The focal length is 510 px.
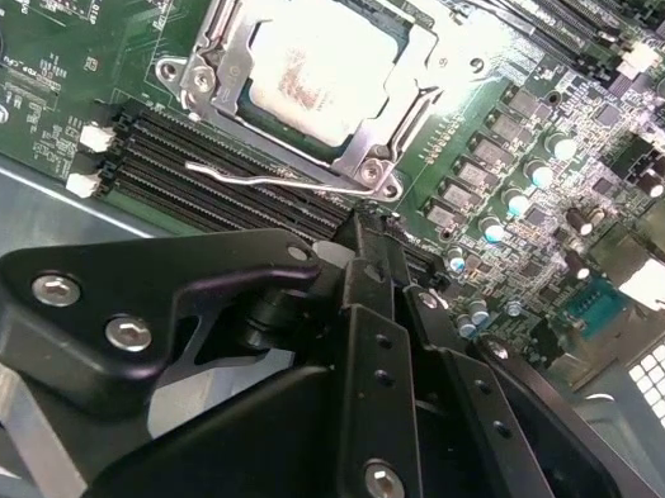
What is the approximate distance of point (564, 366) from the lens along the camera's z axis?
0.218 meters

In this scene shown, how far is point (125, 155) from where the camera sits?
0.625ft

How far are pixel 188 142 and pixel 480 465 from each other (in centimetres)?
15.8

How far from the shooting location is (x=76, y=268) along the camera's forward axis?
0.076 meters

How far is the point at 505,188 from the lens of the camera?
0.201 meters

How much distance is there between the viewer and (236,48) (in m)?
0.171

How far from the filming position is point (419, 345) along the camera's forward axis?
107mm

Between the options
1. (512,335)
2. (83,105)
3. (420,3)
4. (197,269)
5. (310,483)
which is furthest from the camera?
(512,335)

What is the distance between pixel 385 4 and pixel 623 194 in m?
0.121

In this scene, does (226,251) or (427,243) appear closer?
(226,251)

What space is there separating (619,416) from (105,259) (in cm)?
19.8

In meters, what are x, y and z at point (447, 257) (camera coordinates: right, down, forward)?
(0.049, 0.004, 0.216)

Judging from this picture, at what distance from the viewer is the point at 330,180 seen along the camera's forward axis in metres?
0.200

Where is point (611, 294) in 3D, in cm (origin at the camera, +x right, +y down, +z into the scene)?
(12.2, 2.0, 21.8)

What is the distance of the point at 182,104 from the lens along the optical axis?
0.185 meters

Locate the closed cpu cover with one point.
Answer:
[404, 103]

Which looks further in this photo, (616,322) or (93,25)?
(616,322)

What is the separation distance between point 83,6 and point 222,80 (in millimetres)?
52
